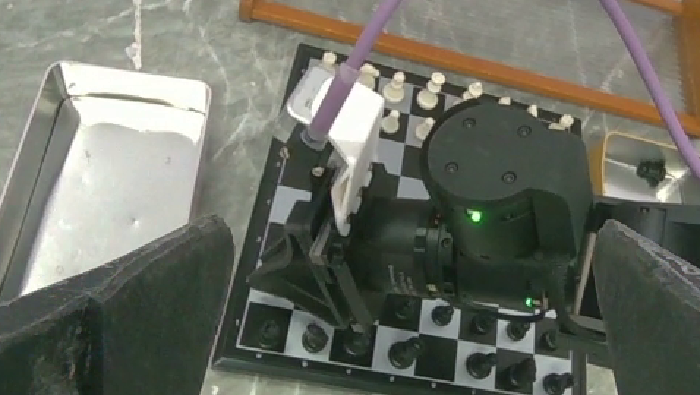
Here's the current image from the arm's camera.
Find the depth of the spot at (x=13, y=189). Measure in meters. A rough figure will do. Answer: around 0.46 m
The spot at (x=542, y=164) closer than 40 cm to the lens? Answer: yes
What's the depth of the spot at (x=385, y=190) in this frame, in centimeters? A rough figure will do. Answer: around 39 cm
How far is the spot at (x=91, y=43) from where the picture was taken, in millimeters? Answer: around 553 mm
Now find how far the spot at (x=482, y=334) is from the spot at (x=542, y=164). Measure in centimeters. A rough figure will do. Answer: around 25 cm
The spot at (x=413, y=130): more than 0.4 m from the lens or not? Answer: yes
